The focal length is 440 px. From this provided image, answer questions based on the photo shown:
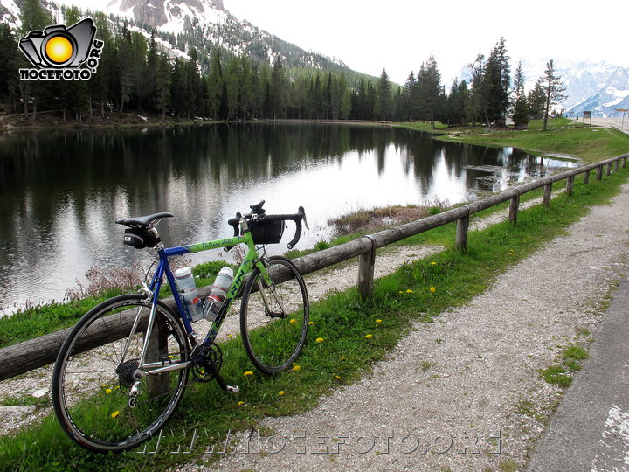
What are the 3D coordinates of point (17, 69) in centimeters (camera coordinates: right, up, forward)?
(-4640, 2596, 6900)

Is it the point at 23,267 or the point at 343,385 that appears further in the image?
the point at 23,267

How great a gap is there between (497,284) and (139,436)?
19.6 feet

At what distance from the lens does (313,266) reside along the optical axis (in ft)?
17.4

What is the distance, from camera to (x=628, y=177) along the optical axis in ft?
73.9

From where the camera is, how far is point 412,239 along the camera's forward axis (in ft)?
39.5

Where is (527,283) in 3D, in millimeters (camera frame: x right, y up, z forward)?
(3535, -791, 7352)

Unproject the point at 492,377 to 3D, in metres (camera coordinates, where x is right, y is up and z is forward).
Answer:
(1.77, -1.41, 4.41)

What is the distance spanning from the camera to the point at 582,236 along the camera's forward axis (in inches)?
417

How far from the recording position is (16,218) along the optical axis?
19.5m

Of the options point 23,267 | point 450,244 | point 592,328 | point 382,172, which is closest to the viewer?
point 592,328

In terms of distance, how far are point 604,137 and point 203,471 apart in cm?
5641

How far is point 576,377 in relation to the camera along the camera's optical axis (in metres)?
4.39

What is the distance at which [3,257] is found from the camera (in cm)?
1476

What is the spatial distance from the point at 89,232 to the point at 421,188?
20.4m

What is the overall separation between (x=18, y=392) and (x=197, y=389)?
8.95ft

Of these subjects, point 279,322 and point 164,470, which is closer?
point 164,470

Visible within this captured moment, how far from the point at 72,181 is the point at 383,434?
1203 inches

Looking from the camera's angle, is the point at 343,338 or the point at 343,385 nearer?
the point at 343,385

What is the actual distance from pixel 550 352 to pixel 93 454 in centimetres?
458

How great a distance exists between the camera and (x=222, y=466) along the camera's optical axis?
3.10m

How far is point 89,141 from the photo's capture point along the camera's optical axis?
55.6 m

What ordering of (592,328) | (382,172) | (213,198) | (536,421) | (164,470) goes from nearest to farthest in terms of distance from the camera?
1. (164,470)
2. (536,421)
3. (592,328)
4. (213,198)
5. (382,172)
